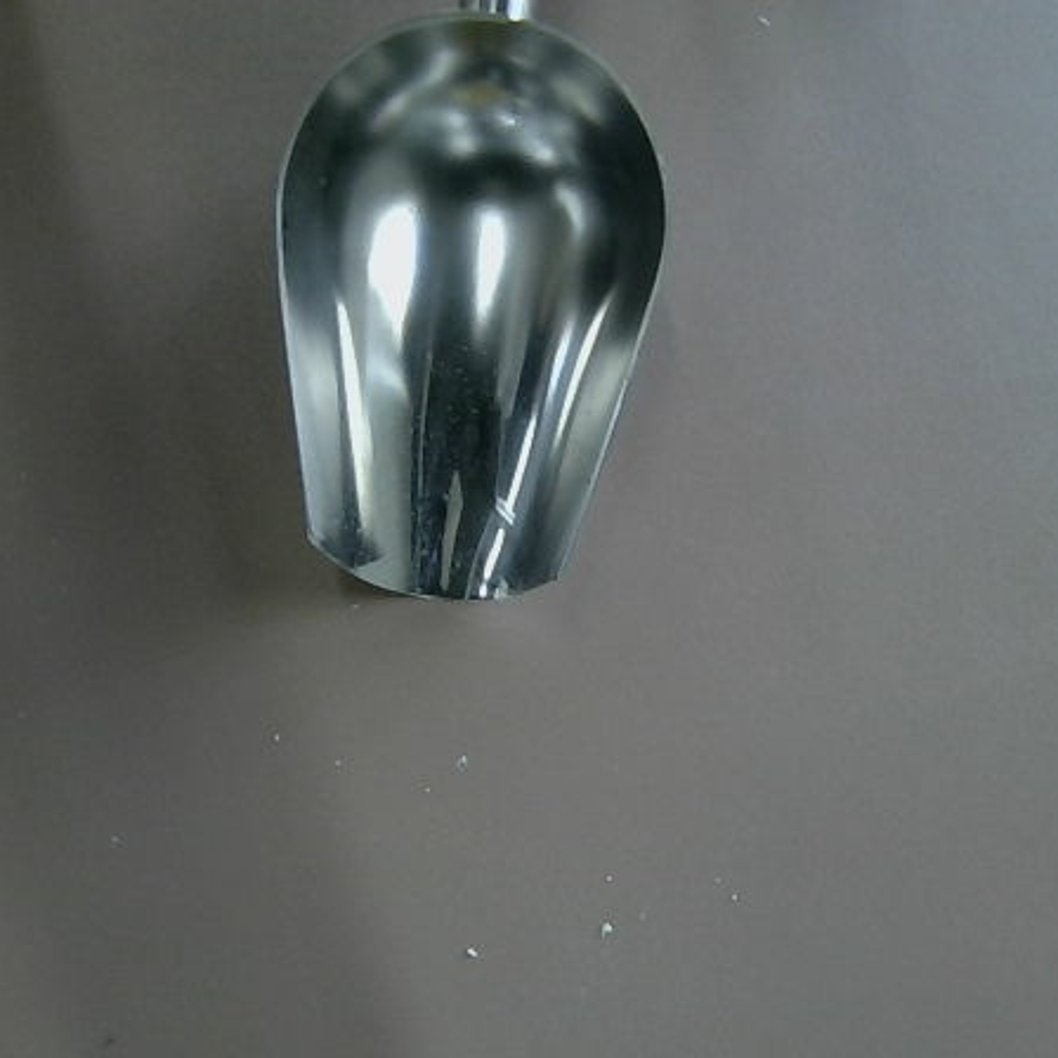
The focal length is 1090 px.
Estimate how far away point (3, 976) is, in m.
0.31
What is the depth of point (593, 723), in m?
0.31
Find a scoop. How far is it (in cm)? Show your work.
Position in the image: (473, 199)
Edges: (282, 299), (650, 299)
Size in pixels = 650 − 282 = 368 px
True size ≈ 9.3 cm
Distance from the camera = focal length × true size ÷ size in pixels = 1090 × 9.3 ÷ 368 = 27.5 cm
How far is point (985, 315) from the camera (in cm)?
31.3
